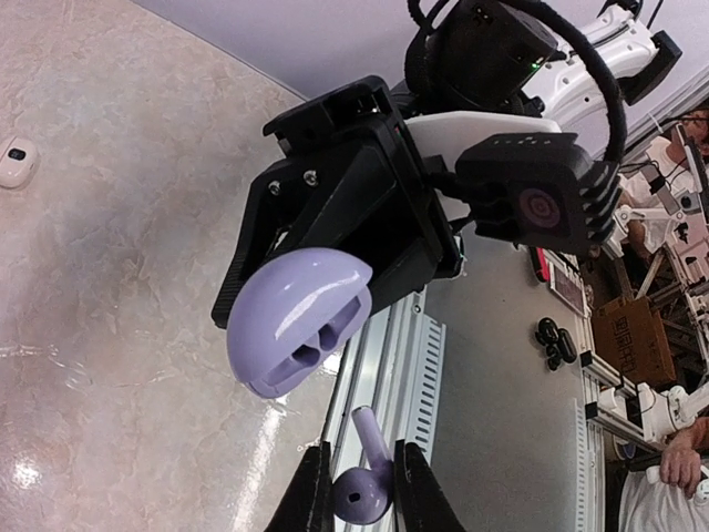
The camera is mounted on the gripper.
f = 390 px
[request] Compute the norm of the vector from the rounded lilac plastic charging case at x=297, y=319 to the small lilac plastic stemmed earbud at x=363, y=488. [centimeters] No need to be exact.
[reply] 4
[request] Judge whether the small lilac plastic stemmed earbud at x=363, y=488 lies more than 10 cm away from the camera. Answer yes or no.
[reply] no
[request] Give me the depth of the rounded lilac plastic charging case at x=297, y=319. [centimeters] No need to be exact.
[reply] 9
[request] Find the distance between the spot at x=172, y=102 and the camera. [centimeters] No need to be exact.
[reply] 42
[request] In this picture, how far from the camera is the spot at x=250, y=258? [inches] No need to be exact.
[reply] 5
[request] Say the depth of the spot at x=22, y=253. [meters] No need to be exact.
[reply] 0.25
